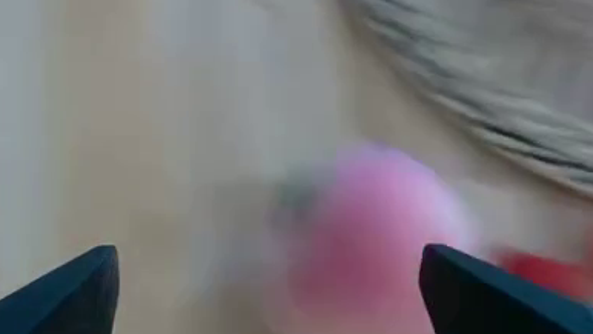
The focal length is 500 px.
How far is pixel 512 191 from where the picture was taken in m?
0.226

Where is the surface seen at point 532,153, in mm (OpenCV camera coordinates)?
(96, -5, 217)

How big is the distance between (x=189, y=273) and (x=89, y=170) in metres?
0.067

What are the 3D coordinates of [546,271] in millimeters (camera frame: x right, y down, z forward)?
(101, 43, 214)

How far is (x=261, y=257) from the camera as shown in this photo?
21.5cm

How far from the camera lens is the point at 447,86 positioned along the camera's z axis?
22.3 cm

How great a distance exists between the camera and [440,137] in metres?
0.230

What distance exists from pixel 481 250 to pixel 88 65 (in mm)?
197

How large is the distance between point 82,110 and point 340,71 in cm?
12.2

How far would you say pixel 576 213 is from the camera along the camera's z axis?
22.5 cm

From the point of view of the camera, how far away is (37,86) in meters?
0.228

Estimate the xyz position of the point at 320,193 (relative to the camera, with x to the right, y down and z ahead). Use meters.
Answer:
(0.010, 0.012, 0.223)

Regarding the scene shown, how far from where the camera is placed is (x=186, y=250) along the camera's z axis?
0.214 m

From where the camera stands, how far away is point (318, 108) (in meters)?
0.232

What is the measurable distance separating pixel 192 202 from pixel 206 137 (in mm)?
30

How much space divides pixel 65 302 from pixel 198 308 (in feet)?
0.461

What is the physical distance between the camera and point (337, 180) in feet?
0.732

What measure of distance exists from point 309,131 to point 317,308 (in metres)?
0.078
